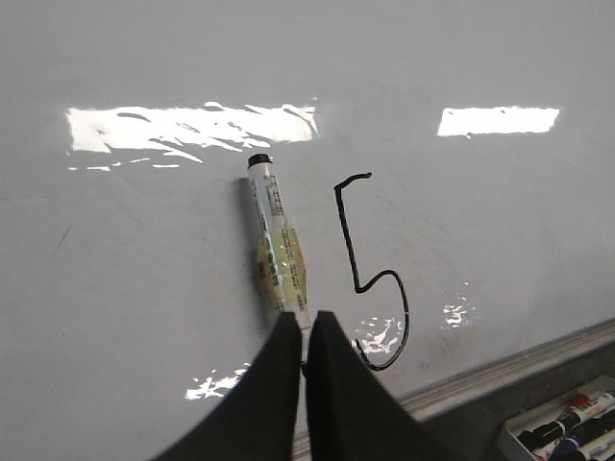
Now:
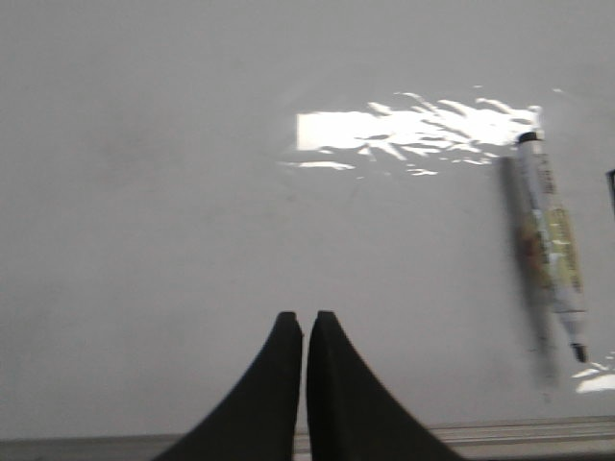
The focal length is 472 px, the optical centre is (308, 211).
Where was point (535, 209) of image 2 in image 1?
[266, 232]
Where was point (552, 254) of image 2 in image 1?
[279, 276]
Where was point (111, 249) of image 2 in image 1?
out of view
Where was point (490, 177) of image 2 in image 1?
[226, 198]
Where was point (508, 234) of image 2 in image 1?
[244, 256]
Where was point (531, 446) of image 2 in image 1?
out of view
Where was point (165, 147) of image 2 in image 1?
out of view
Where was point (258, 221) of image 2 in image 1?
out of view
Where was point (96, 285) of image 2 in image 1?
out of view
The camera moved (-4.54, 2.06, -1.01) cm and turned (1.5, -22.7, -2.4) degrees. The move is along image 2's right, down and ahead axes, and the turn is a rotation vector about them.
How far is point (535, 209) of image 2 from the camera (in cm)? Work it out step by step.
Match in image 1: (266, 232)
Lens distortion: small
Without the rotation = (266, 232) rotated by (-1.5, 22.7, 2.4) degrees = (457, 248)
Disparity in x = 457 - 535 = -78 px
Pixels from centre = 457 - 308 = 149 px
Depth = (focal length * move right - pixels from centre * move ahead) / disparity = (472 * (-4.54) - 149 * (-1.01)) / (-78) = (-2142.88 - (-150.49)) / (-78) = -1992.39 / (-78) = 25.5 cm
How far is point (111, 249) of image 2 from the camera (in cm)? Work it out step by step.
Match in image 1: out of view, so can't triangulate
Depth by eye ~ 25.0 cm
